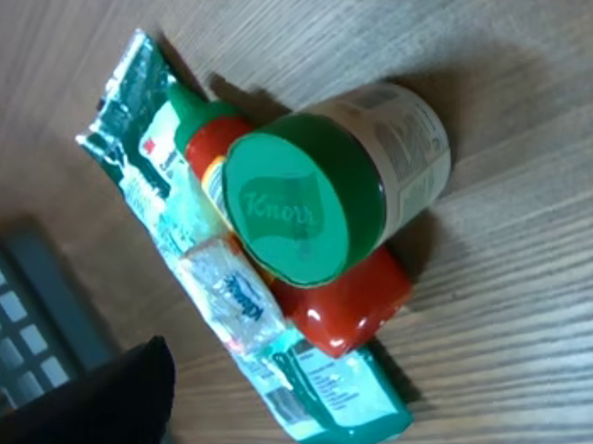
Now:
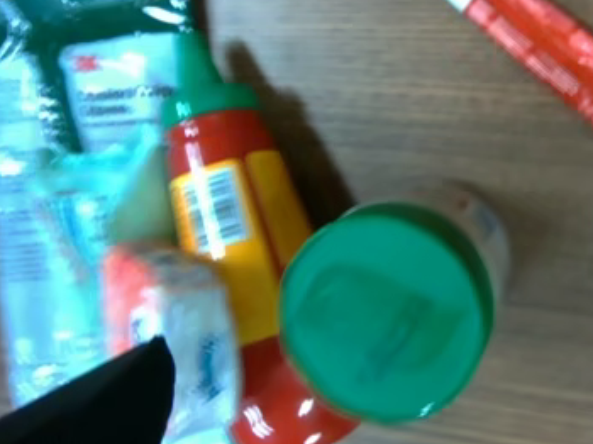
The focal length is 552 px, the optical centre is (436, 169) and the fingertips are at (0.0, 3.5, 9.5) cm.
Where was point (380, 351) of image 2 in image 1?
[297, 230]
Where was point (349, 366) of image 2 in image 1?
[291, 252]
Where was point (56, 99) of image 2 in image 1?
[154, 177]
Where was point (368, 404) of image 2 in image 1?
[314, 272]
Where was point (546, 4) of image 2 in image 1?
out of view
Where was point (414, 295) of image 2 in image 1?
[285, 180]
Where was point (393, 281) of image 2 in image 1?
[270, 178]
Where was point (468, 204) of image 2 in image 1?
[366, 93]
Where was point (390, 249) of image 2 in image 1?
[260, 158]
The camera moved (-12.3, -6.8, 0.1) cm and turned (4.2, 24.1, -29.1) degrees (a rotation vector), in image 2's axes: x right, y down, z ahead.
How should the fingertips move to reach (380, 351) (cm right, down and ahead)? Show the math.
Match in image 1: (297, 230)
Lens distortion: small
Corrected for the turn = (297, 230) rotated by (-4.2, -24.1, 29.1) degrees = (-18, 127)
Shift in x = -18 - 380 = -398 px
Pixels from centre = -18 - 436 = -454 px
Depth = (focal length * move right - pixels from centre * move ahead) / shift = (552 * (-12.3) - (-454) * 0.1) / (-398) = (-6789.6 - (-45.4)) / (-398) = -6744.2 / (-398) = 16.9 cm
Right of the camera = (x - centre x) * depth / focal length = (380 - 436) * 16.9 / 552 = -1.7 cm
Down from the camera = (y - centre y) * depth / focal length = (351 - 169) * 16.9 / 552 = 5.6 cm
Offset = (right, down, depth) - fingertips = (-1.7, 5.6, 16.9) - (0.0, 3.5, 9.5) = (-1.7, 2.1, 7.4) cm
Would closing now pinch that exact spot? no
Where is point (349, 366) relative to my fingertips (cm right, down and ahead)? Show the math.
Match in image 1: (291, 252)
Lens distortion: small
Corrected for the turn = (291, 252) rotated by (-4.2, -24.1, 29.1) degrees = (-43, 147)
Shift in x = -43 - 349 = -392 px
Pixels from centre = -43 - 436 = -479 px
Depth = (focal length * move right - pixels from centre * move ahead) / shift = (552 * (-12.3) - (-479) * 0.1) / (-392) = (-6789.6 - (-47.9)) / (-392) = -6741.7 / (-392) = 17.2 cm
Right of the camera = (x - centre x) * depth / focal length = (349 - 436) * 17.2 / 552 = -2.7 cm
Down from the camera = (y - centre y) * depth / focal length = (366 - 169) * 17.2 / 552 = 6.1 cm
Offset = (right, down, depth) - fingertips = (-2.7, 6.1, 17.2) - (0.0, 3.5, 9.5) = (-2.7, 2.6, 7.7) cm
Would closing now pinch that exact spot? no
